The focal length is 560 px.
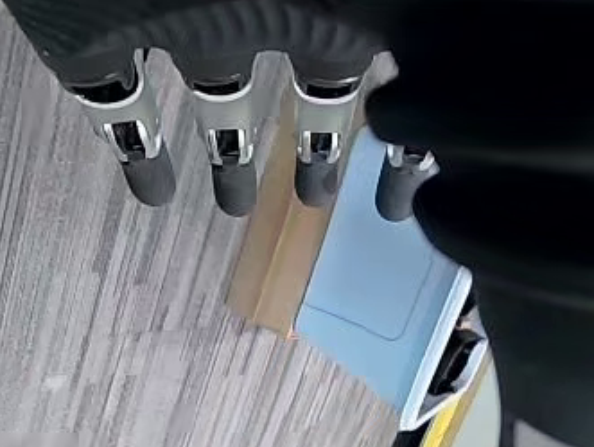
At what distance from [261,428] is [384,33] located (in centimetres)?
138.8

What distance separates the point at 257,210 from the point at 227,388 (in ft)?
1.321

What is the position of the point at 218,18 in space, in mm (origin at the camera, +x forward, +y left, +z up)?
(87, 12, 29)

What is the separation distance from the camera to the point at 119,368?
895 mm

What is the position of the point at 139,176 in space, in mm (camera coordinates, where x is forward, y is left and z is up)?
(168, 47, 13)

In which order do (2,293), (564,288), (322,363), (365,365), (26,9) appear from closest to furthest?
(564,288), (26,9), (2,293), (365,365), (322,363)

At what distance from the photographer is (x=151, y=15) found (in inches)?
3.42

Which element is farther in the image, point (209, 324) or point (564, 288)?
point (209, 324)

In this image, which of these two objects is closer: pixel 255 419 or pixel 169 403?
pixel 169 403

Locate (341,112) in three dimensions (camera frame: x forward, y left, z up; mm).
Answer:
(155, -11, 28)

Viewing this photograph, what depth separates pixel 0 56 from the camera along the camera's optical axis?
24.68 inches

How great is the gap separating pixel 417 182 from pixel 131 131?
7.8 centimetres

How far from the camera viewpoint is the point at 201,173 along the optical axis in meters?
0.918

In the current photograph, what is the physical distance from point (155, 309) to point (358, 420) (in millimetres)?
1160

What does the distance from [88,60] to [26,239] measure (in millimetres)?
673

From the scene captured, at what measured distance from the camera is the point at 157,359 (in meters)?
0.964

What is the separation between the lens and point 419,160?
0.516ft

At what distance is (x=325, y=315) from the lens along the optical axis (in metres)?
0.970

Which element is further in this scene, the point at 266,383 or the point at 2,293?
the point at 266,383

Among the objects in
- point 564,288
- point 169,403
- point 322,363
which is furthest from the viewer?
point 322,363

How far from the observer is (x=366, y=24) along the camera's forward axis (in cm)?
7.0

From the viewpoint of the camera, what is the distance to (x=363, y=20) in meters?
0.069

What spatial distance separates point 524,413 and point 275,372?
1.295 metres
